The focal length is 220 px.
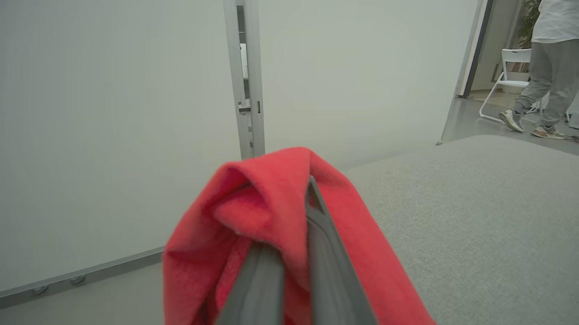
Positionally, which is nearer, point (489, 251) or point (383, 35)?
point (489, 251)

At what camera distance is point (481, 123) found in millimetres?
2232

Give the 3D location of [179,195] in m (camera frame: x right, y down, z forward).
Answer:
(-0.332, 0.102, 0.674)

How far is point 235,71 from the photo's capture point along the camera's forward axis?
0.611 metres

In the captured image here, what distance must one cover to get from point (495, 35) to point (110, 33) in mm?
4584

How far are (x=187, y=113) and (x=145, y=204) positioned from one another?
0.297m

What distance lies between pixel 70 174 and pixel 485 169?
103.1 cm

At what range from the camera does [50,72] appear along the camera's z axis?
1.446 ft

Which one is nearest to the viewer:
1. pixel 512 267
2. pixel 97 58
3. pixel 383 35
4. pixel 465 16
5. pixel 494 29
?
pixel 512 267

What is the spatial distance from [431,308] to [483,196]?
306 mm

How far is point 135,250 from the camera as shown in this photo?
2.236 feet

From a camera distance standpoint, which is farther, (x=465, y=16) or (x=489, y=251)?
(x=465, y=16)

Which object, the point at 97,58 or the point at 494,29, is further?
the point at 494,29

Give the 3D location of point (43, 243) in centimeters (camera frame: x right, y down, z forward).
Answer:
(-66.2, 21.9, 55.9)

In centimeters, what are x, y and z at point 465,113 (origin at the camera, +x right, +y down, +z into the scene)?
(211.7, -58.7, 259.9)

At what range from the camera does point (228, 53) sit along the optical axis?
0.586 m

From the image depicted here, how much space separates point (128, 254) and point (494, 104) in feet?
12.692

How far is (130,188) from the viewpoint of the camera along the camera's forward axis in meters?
0.605

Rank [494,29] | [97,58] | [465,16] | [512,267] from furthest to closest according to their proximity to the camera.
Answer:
[494,29], [465,16], [97,58], [512,267]

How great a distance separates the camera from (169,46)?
0.518m

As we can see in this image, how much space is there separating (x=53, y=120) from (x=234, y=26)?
475mm

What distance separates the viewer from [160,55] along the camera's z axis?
0.518m

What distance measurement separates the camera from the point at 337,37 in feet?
2.220
